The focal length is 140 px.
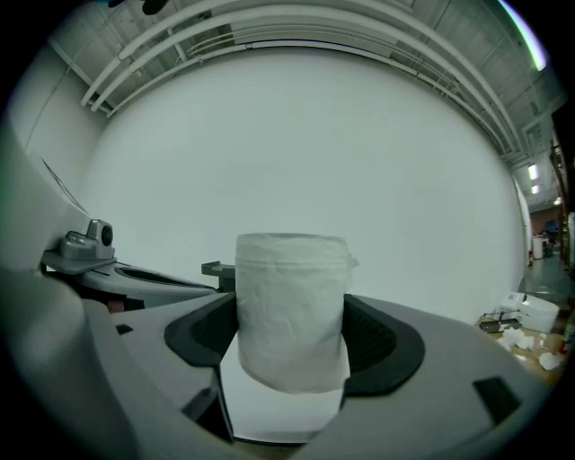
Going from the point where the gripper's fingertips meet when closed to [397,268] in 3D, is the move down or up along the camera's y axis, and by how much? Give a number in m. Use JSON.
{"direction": "down", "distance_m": 0.068}

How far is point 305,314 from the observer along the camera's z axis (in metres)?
0.060

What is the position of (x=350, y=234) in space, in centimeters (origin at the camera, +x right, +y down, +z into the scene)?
(17.4, 1.7, 35.9)

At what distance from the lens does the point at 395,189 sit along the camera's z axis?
37.7cm

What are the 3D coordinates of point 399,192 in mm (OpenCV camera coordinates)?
(374, -122, 375)

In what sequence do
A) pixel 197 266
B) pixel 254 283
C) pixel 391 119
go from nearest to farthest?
pixel 254 283 → pixel 197 266 → pixel 391 119

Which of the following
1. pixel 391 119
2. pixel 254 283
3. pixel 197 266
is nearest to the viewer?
pixel 254 283

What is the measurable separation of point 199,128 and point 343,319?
26.82 inches

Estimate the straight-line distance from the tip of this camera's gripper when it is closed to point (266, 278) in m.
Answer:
0.052

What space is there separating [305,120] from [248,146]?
9.17 inches

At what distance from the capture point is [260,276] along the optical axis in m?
0.065

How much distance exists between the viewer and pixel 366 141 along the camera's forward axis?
404 millimetres

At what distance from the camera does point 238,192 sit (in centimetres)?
37.9

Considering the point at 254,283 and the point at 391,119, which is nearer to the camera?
the point at 254,283

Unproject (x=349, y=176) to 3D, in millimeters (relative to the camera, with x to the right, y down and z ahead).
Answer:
(190, -162, 383)

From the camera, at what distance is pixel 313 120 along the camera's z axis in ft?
1.371

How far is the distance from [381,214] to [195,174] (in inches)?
23.98

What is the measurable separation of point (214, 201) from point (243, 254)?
37.4cm

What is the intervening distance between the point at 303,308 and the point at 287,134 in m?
0.501

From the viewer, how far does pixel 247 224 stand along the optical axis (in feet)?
1.203

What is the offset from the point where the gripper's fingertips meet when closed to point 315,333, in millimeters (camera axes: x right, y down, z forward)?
(21, 2, -46)

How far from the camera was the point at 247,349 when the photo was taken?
66 mm

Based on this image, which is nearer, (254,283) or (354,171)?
(254,283)

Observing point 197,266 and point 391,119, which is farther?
point 391,119

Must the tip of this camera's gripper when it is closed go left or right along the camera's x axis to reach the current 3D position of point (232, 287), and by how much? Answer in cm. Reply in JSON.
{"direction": "left", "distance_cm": 14.3}

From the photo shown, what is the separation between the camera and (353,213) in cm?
36.7

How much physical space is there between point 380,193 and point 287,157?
0.314m
